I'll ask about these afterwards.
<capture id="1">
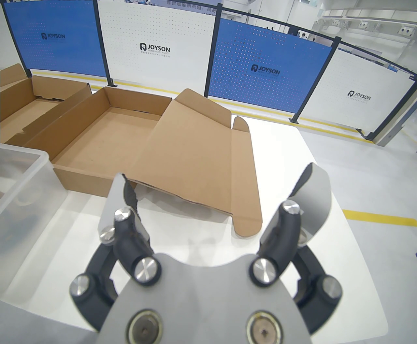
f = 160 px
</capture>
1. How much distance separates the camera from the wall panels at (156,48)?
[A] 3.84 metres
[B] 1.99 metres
B
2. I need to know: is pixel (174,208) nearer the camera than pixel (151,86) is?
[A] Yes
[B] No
A
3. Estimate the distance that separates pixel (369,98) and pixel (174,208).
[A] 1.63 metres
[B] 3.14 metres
B
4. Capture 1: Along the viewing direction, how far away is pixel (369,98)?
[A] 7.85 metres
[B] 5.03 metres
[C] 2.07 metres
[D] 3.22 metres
C
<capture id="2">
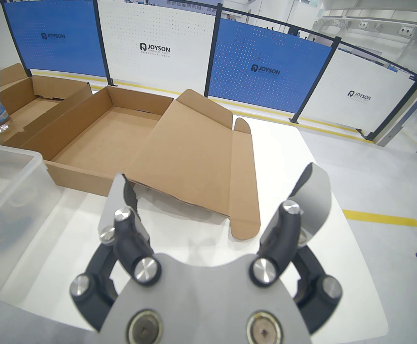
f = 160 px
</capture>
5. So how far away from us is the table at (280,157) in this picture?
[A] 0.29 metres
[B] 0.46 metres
B
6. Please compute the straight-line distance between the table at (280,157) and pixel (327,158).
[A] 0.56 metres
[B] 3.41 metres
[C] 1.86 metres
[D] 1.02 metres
C
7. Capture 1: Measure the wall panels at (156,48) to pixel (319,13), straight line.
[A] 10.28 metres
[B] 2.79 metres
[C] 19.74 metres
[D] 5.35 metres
B
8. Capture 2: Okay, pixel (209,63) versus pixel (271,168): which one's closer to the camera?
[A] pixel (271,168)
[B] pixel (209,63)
A
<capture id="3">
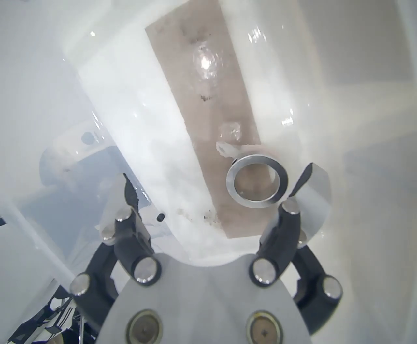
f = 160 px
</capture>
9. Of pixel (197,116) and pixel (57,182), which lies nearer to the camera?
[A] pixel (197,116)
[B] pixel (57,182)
A
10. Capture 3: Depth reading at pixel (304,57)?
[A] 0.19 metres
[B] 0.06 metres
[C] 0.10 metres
C
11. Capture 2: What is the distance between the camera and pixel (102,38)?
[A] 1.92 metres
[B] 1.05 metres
A
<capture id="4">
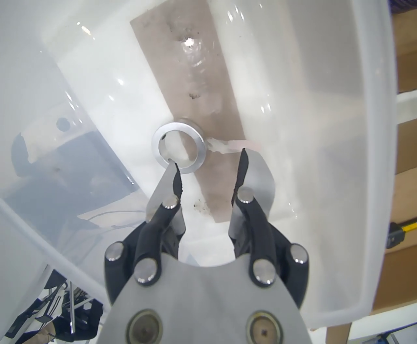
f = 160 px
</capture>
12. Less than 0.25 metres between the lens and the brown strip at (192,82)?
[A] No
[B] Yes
B
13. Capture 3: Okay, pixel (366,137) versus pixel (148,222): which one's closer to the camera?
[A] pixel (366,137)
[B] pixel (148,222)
A
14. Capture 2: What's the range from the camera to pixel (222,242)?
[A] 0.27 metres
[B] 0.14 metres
A
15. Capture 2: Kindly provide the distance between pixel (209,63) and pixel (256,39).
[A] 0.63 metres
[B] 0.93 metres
A
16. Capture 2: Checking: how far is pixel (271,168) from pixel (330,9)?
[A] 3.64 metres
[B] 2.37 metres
A
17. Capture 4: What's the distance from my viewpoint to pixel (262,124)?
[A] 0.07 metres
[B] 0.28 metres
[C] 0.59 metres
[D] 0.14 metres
D
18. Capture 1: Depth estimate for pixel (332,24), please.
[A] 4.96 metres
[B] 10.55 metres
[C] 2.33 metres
C
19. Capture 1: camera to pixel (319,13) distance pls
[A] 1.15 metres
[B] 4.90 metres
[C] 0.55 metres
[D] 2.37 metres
D
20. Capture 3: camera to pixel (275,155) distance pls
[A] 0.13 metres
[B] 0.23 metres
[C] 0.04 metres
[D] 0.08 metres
A
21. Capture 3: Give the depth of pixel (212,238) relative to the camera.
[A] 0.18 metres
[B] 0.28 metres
A
